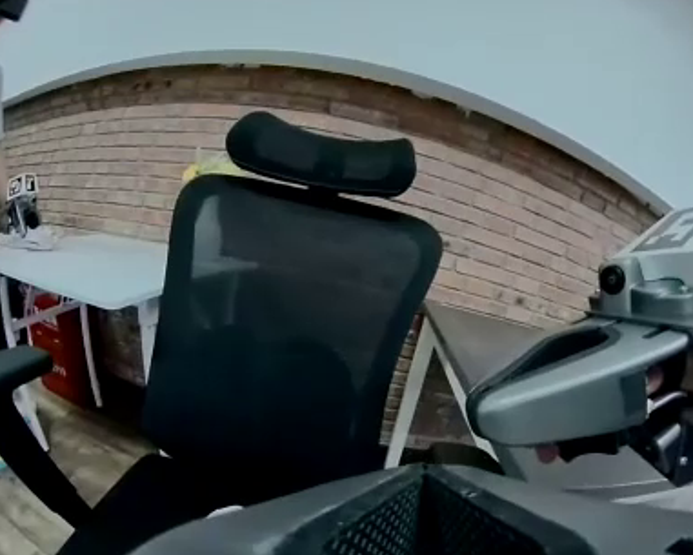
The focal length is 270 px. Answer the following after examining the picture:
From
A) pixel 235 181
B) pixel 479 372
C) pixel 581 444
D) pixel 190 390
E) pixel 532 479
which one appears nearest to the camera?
pixel 581 444

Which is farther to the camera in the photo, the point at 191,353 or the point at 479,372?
the point at 191,353

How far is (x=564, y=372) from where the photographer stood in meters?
0.081

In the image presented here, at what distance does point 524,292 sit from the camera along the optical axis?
2.938 ft

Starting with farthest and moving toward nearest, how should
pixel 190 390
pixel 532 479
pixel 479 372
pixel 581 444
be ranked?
pixel 190 390 > pixel 479 372 > pixel 532 479 > pixel 581 444

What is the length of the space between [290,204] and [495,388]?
1.729 ft

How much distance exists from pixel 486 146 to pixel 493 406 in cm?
103.0

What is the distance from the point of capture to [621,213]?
794mm

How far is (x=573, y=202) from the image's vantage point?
0.831 m

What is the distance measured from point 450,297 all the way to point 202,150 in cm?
106.6

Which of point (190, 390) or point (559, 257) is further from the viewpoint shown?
point (559, 257)

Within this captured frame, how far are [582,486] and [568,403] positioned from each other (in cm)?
22.4

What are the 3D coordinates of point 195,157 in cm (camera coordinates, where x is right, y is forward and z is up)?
(-57.7, 102.6, 45.7)

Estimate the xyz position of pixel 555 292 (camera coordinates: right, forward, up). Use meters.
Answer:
(0.804, 0.874, -0.027)

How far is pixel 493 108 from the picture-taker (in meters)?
0.756

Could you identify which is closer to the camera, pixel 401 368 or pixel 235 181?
pixel 235 181

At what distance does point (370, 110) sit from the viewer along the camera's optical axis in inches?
36.10

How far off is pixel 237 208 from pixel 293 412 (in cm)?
39.6

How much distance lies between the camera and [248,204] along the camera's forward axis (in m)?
0.556

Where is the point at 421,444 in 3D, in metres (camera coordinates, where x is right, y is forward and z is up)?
(0.296, 1.023, -0.728)

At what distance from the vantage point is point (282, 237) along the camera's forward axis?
536 mm

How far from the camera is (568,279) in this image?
0.862 m

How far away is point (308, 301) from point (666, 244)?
48.4 cm
